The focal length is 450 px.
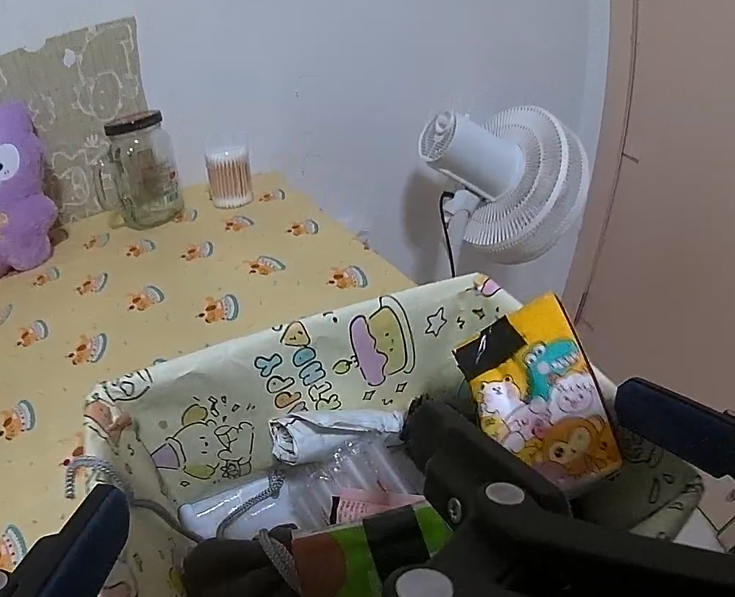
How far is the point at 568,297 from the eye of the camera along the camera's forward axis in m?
1.287

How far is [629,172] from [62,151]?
1.199m

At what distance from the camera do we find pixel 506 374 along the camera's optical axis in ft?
0.553

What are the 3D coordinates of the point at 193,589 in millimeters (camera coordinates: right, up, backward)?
(-64, -110, -134)

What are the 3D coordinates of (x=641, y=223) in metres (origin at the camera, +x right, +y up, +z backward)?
(0.714, 0.217, -0.994)

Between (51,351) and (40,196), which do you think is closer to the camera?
(51,351)

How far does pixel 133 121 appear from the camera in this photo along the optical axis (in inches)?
17.34

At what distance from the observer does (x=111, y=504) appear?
0.086 metres

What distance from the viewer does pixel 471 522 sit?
0.066 metres

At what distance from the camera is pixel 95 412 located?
139 mm

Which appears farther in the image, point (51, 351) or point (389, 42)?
point (389, 42)

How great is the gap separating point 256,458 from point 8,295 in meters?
0.410

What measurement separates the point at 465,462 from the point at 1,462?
1.002 feet

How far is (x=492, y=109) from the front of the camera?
868mm

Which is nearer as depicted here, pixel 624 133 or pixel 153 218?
pixel 153 218

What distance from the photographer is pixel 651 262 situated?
39.09 inches

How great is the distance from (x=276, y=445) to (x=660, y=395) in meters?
0.161

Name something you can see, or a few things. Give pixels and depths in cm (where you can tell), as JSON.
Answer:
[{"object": "purple plush bunny", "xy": [5, 199], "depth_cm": 39.3}, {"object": "glass jar", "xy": [146, 170]}, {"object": "cardboard sheet", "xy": [63, 83], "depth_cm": 45.1}, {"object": "dark drawstring pouch", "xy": [244, 590], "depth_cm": 13.6}]
